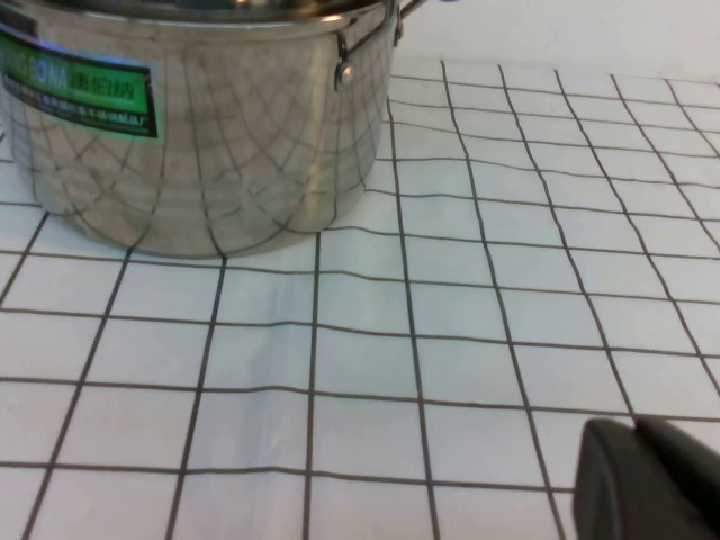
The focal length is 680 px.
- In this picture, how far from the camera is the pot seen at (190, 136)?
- That's 11.7 inches.
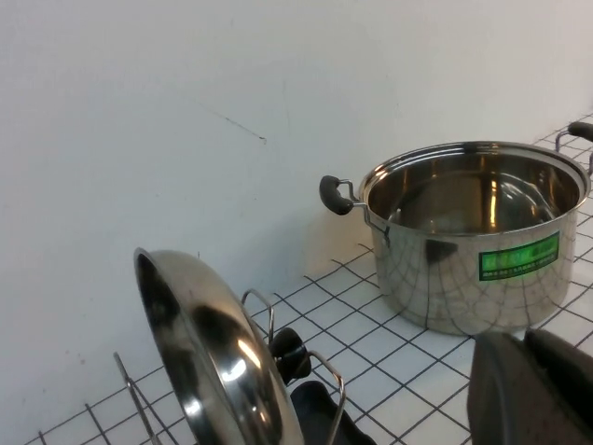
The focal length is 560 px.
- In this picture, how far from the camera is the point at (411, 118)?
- That's 26.9 inches.
